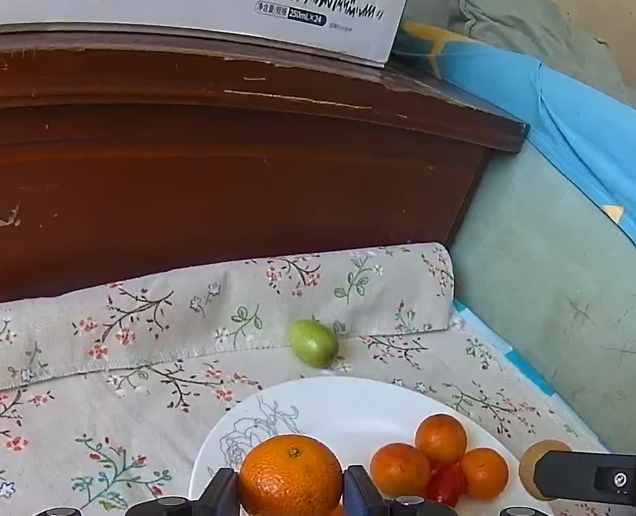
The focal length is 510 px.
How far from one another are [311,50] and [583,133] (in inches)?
8.97

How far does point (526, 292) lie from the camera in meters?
0.428

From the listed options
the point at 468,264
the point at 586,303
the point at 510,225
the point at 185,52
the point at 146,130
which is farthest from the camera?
the point at 468,264

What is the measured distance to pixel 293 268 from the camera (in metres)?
0.342

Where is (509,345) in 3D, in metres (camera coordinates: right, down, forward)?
(0.171, 0.073, 0.427)

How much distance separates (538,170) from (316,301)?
0.232 meters

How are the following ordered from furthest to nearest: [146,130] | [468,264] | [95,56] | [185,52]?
1. [468,264]
2. [146,130]
3. [185,52]
4. [95,56]

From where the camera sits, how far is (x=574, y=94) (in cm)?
38.8

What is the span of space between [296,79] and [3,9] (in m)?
0.174

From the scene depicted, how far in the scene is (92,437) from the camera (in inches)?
8.93

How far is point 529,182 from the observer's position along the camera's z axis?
1.394 feet

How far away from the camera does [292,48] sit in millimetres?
336

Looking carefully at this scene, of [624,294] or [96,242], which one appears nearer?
[96,242]

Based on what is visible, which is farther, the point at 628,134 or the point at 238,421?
the point at 628,134

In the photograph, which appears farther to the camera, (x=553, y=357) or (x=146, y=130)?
(x=553, y=357)

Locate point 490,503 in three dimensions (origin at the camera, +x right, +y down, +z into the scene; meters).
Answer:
(0.100, 0.134, 0.250)

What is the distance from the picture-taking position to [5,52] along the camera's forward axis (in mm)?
188

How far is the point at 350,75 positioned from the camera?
1.009 ft

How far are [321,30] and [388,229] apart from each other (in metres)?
0.168

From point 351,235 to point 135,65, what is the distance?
0.716 feet

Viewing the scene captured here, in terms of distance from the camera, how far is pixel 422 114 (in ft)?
1.136

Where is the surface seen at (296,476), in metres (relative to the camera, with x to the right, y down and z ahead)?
(-0.006, 0.061, 0.134)

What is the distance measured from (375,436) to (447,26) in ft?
1.984
